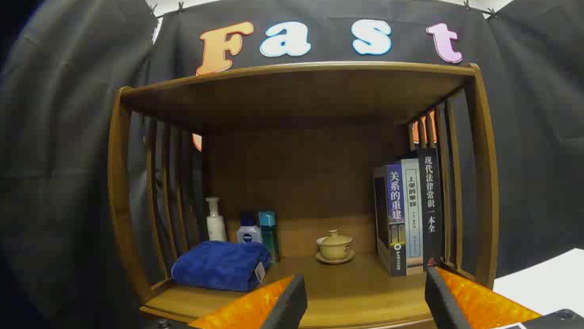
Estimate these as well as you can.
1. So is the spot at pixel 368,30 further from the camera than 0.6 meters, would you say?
Yes
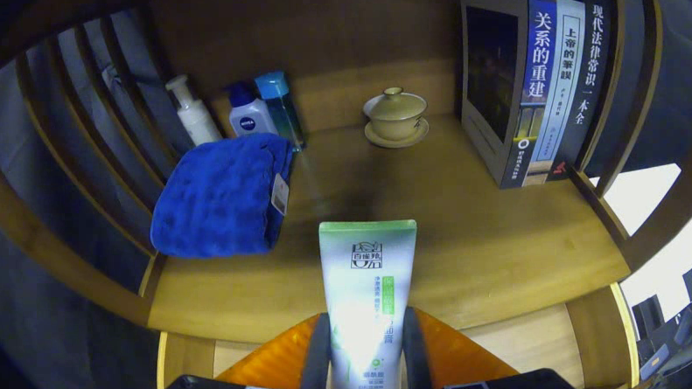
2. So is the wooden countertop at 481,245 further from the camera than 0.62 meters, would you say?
No
